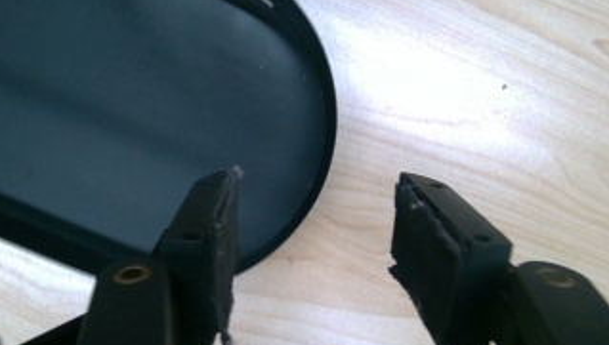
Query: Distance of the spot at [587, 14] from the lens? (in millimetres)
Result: I'd estimate 222 mm.
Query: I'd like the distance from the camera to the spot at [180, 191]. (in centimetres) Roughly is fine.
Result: Roughly 20 cm.
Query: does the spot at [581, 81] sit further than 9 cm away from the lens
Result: yes
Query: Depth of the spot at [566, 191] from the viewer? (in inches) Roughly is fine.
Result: I'd say 9 in.
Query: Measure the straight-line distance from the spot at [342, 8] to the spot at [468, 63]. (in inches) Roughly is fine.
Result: Roughly 3 in.
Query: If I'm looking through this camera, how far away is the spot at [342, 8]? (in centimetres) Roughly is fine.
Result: Its depth is about 21 cm.
